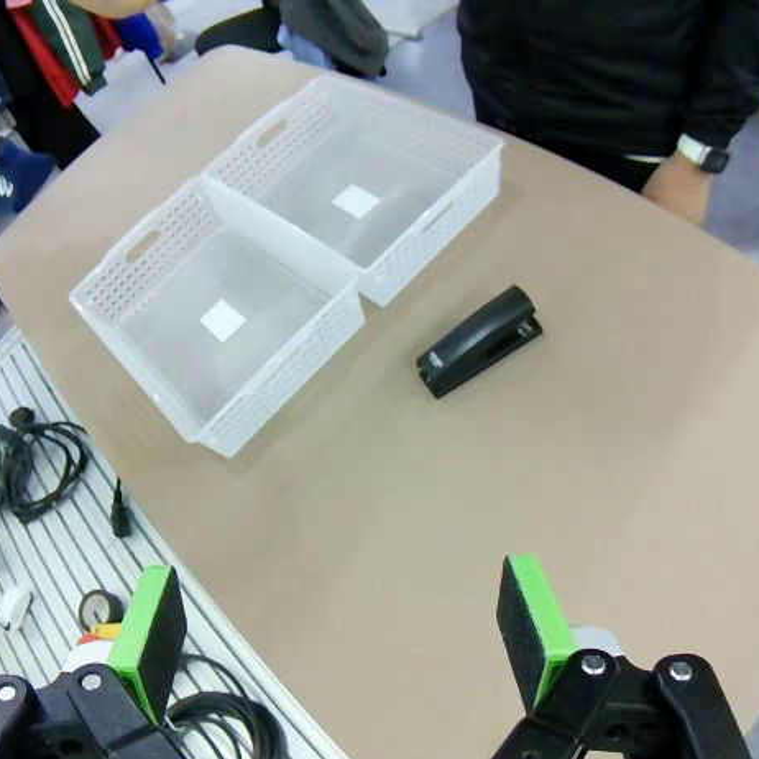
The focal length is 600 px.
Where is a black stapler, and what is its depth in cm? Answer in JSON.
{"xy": [501, 327], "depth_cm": 49.3}
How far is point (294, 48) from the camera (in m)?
1.871
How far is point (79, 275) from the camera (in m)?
0.774
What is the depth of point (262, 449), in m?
0.563
